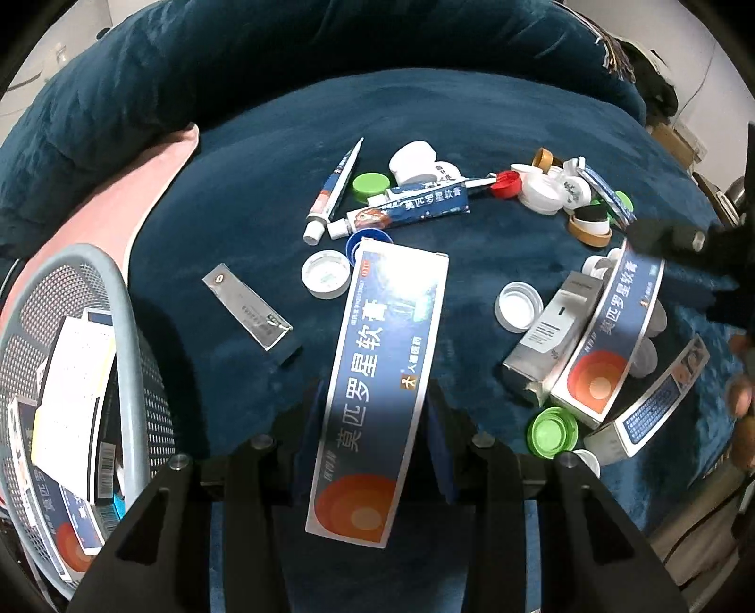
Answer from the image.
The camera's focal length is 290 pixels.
Prompt: Which of the two, the flat silver tube or the long blue ointment box @ column 378, row 377, is longer in real life?
Response: the long blue ointment box

Prompt: To get the long blue ointment box @ column 378, row 377 over to the flat silver tube, would it have to move closer to the camera or farther from the camera?
Response: farther

Prompt: right or left: to end up in the horizontal centre of the frame, which way does the grey box @ column 552, row 340 move?
Response: left

Prompt: Reply with right or left: which side of the grey box @ column 552, row 340 is the long blue ointment box @ column 378, row 377 on in the image?
Response: left

Prompt: To end up at the grey box @ column 552, row 340, should the flat silver tube be nudged left or right?
Response: right

